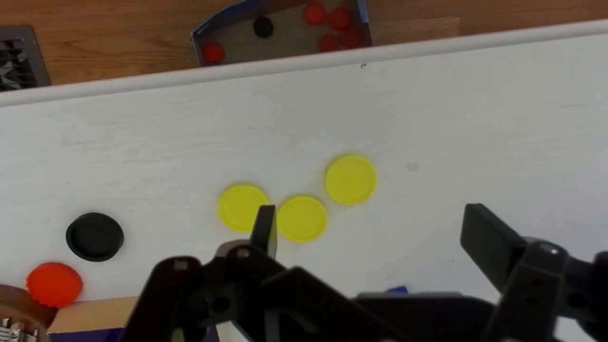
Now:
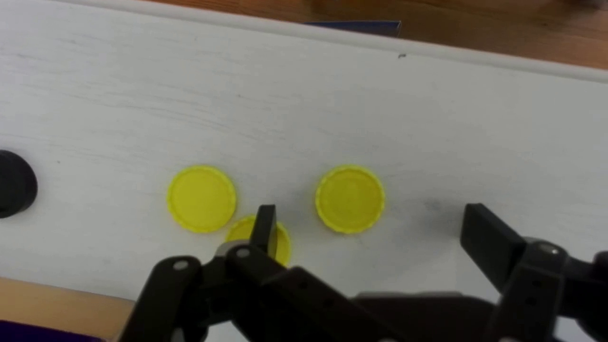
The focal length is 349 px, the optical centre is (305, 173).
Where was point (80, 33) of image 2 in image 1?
[117, 114]
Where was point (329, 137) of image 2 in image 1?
[324, 139]
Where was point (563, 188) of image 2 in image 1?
[508, 129]
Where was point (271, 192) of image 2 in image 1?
[291, 189]
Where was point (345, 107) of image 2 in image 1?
[329, 114]
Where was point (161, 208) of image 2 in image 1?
[216, 221]
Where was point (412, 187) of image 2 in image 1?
[394, 158]
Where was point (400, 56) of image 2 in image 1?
[362, 66]
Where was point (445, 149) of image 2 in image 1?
[413, 124]
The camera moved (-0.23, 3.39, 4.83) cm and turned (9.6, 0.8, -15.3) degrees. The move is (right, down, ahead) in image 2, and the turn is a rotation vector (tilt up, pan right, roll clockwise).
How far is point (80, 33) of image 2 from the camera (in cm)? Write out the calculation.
Match in image 1: (117, 114)
Lens distortion: small
With the camera's turn undone = (117, 114) rotated by (-9.6, -0.8, 15.3) degrees = (130, 125)
Parallax in y = 125 - 33 = 92 px
Pixels from centre = 125 - 173 = -48 px
Depth = (focal length * move down - pixels from centre * move ahead) / parallax = (349 * 3.39 - (-48) * 4.83) / 92 = (1183.11 - (-231.84)) / 92 = 1414.95 / 92 = 15.4 cm
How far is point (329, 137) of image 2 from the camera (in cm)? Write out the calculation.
Match in image 1: (324, 139)
Lens distortion: small
With the camera's turn undone = (324, 139) rotated by (-9.6, -0.8, 15.3) degrees = (320, 203)
Parallax in y = 203 - 137 = 66 px
Pixels from centre = 203 - 173 = 30 px
Depth = (focal length * move down - pixels from centre * move ahead) / parallax = (349 * 3.39 - 30 * 4.83) / 66 = (1183.11 - 144.9) / 66 = 1038.21 / 66 = 15.7 cm
